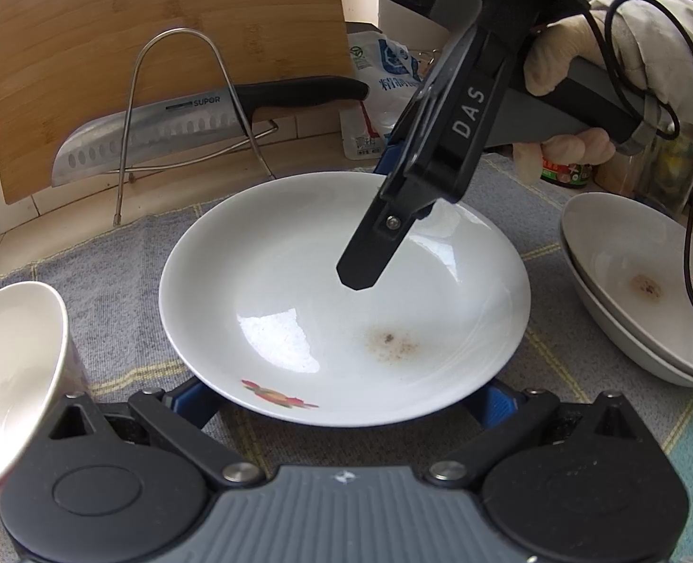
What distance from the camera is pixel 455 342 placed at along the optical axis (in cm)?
15.6

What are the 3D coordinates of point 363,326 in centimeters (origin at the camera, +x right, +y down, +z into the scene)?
(0.8, 2.1, 16.7)

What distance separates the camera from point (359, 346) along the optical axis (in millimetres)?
159

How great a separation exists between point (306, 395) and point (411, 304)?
0.07m

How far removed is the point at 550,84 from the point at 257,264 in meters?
0.18

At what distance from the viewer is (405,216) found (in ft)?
0.43

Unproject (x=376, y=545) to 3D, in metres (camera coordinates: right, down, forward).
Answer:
(0.005, 0.040, 0.043)

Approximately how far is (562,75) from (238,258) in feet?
0.63

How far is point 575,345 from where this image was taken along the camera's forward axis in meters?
0.17

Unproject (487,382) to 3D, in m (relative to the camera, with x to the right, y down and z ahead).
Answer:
(0.048, 0.034, 0.111)

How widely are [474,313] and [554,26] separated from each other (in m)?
0.15

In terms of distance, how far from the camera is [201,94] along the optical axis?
9.73 inches

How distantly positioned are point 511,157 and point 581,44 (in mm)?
268

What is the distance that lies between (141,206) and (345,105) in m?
0.22

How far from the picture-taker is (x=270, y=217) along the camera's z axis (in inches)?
8.19

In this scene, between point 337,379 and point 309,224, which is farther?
point 309,224

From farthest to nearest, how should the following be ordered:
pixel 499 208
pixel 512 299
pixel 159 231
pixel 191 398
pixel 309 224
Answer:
pixel 499 208 > pixel 159 231 > pixel 309 224 > pixel 512 299 > pixel 191 398

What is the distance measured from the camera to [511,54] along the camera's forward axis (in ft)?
0.33

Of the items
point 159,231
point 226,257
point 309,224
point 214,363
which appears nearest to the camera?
point 214,363

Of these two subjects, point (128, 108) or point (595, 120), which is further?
point (128, 108)

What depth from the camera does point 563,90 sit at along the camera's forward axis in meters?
0.13

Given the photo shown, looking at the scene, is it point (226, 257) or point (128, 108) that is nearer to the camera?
point (226, 257)

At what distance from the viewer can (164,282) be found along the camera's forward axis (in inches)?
5.80
